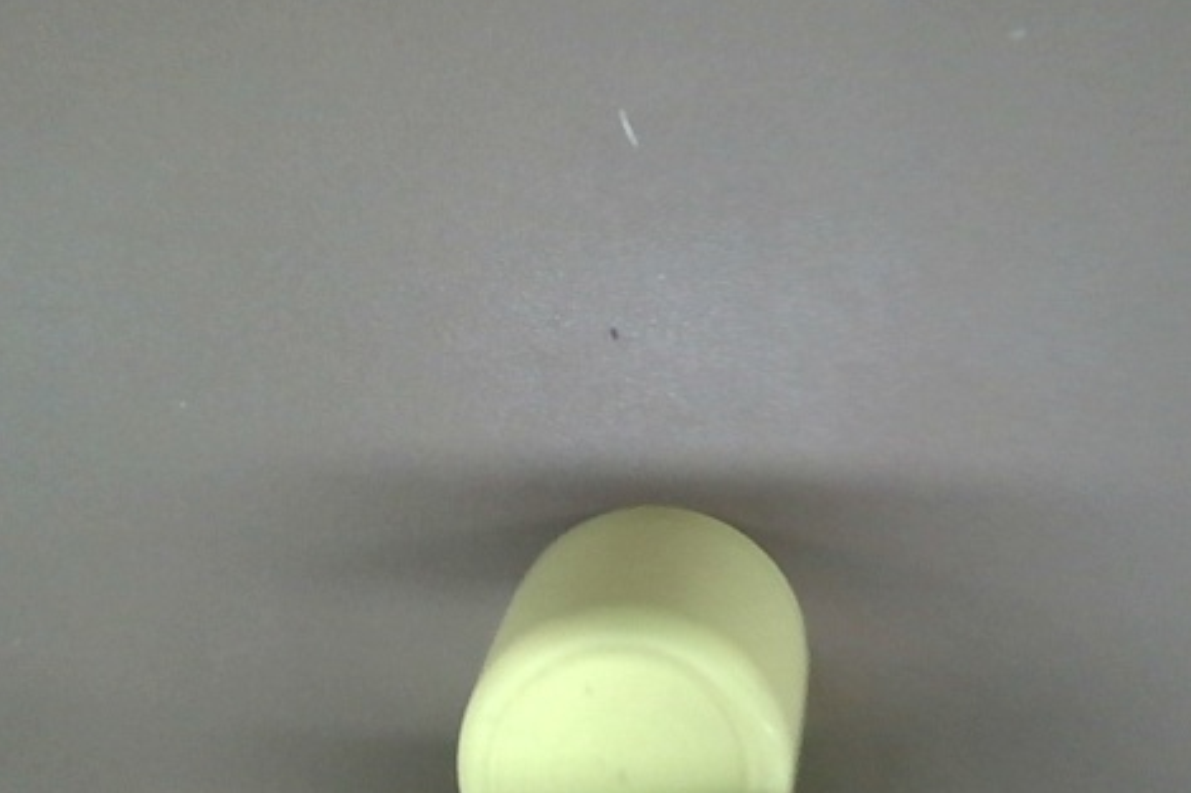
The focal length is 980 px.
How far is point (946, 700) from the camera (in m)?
0.243
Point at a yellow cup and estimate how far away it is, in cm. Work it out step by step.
Pixel: (627, 758)
Edge pixels: (484, 667), (794, 770)
Span in the image = √((794 − 484)² + (770 − 667)²) = 327 px
True span ≈ 5.5 cm
Depth = focal length × true span ÷ span in the image = 980 × 5.5 ÷ 327 = 16.5 cm
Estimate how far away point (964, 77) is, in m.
0.232
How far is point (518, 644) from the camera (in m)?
0.167
